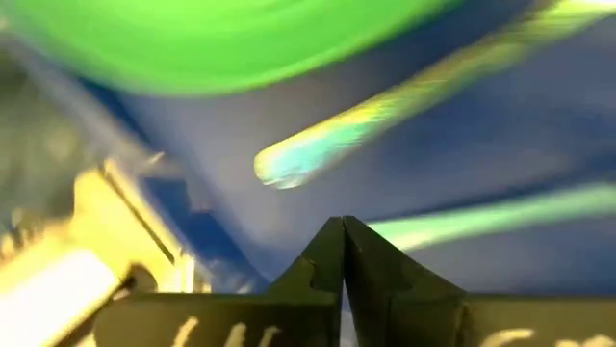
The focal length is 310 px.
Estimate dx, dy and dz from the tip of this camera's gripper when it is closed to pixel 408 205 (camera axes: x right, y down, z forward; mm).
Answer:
(31, -6, 23)

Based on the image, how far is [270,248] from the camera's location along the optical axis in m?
0.17

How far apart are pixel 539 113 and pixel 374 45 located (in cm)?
5.6

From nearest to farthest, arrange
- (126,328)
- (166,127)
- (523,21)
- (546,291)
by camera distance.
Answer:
(126,328) < (523,21) < (546,291) < (166,127)

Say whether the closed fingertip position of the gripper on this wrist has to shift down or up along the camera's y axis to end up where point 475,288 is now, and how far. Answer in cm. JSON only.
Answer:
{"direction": "down", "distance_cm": 3.1}

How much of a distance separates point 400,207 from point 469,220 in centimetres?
2.7

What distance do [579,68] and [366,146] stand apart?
6.9cm

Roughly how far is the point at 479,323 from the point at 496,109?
3.40 inches

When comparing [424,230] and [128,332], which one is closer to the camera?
[128,332]

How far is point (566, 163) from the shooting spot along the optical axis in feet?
0.32

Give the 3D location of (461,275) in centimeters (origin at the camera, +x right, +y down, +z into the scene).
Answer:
(6.7, 4.4, 13.6)

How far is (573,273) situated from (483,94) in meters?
0.08

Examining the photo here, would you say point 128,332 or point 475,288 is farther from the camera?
point 475,288

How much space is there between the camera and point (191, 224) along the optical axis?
171 millimetres

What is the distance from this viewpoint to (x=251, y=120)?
143mm

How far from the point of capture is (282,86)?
0.430 ft

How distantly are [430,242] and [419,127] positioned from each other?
5.3cm

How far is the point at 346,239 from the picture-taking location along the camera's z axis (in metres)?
0.09

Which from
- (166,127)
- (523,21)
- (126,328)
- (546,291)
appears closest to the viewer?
(126,328)

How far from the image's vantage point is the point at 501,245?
121 mm

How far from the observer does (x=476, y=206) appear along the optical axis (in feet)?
0.39

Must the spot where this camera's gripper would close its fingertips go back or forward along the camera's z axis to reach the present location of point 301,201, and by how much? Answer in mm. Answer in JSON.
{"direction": "forward", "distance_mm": 44}

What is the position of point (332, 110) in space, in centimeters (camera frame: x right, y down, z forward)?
(0.9, -2.6, 12.6)

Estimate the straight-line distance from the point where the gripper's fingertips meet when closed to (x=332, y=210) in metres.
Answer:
0.04

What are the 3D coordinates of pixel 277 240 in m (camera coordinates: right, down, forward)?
(-0.018, 0.035, 0.171)

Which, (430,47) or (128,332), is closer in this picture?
(128,332)

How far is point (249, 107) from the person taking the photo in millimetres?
140
